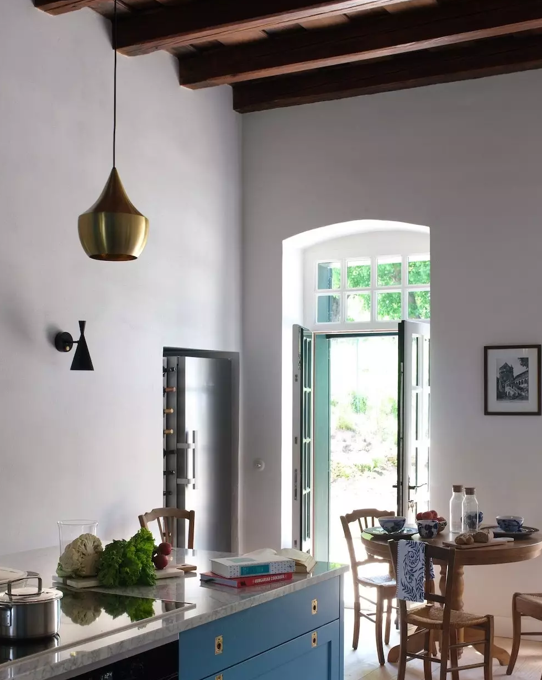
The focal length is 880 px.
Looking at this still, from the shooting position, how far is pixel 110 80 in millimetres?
5490

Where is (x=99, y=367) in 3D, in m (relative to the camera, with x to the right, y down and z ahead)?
(-1.02, 0.16, 5.27)

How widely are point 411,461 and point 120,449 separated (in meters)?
2.01

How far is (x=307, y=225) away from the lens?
262 inches

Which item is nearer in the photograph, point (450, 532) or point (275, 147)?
point (450, 532)

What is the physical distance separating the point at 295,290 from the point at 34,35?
2.86m

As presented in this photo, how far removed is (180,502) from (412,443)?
5.48 feet

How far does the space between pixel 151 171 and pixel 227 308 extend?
1.29 metres

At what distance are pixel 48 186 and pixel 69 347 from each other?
0.89 metres

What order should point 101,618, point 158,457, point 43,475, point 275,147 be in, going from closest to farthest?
point 101,618, point 43,475, point 158,457, point 275,147

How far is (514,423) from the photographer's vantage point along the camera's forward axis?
19.2 feet

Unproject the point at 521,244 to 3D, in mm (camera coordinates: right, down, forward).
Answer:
(1683, -637, 5912)

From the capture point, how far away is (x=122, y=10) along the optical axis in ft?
17.8

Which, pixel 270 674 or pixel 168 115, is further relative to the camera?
pixel 168 115

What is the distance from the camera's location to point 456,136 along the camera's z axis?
20.1ft

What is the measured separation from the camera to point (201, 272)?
250 inches

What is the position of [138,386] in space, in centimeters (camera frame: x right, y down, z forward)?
(-84, 30, 557)

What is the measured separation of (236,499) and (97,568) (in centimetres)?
368

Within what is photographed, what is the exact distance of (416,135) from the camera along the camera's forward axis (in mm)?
6265

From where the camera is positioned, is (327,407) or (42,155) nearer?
(42,155)

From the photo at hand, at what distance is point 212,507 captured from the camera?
21.2ft

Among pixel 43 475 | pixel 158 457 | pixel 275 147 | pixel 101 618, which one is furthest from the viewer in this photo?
pixel 275 147

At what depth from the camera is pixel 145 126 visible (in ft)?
19.0
